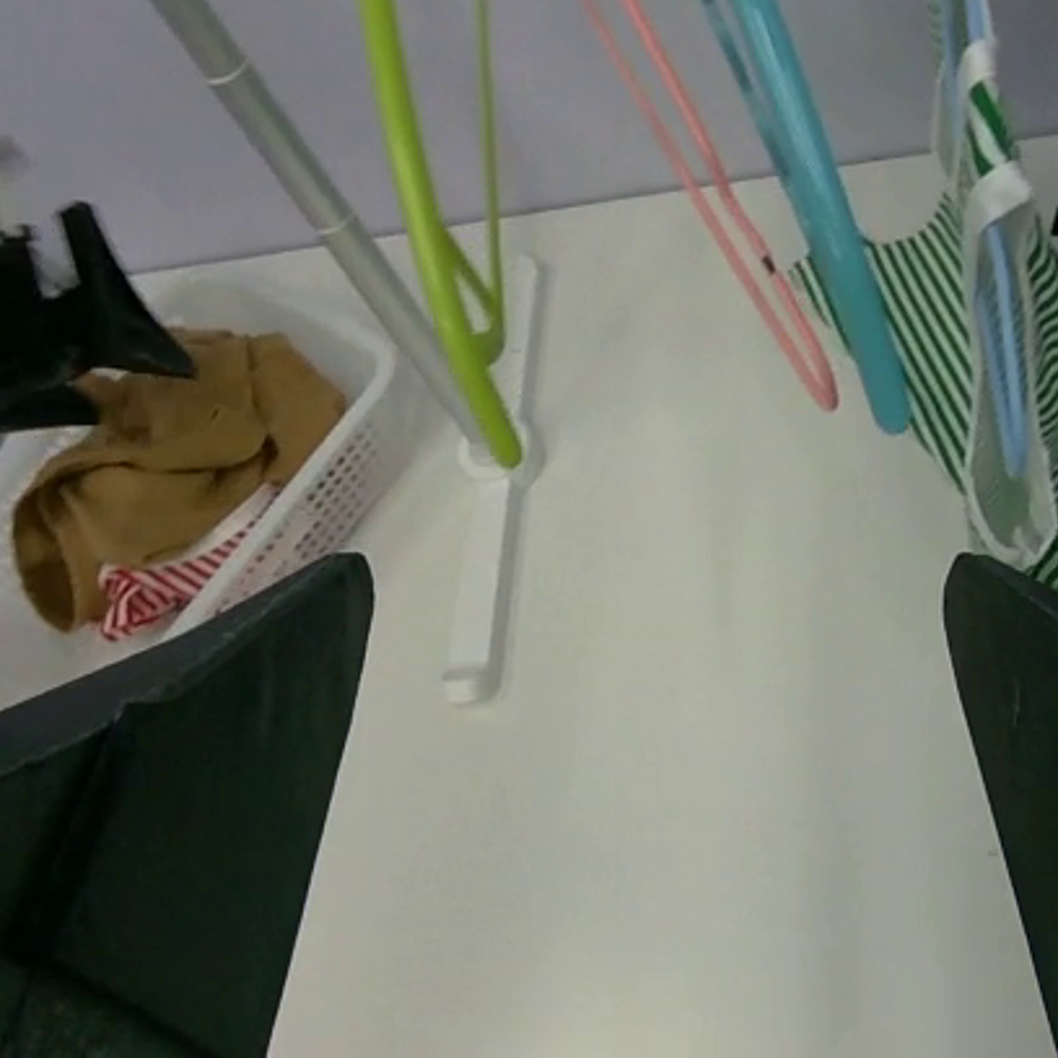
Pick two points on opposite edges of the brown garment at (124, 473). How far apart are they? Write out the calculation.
True size ≈ 23.2 cm
Opposite edges: (13, 554), (294, 351)
Size in the image = √((294 − 13)² + (554 − 351)²) = 347 px
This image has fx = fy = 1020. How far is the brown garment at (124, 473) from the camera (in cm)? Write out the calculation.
Distance = focal length × true size / size in the image = 1020 × 23.2 / 347 = 68.2 cm
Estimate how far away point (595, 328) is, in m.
0.791
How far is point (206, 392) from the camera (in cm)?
70.0
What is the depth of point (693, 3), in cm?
70.1
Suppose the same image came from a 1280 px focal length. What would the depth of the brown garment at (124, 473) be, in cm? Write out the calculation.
Distance = focal length × true size / size in the image = 1280 × 23.2 / 347 = 85.6 cm
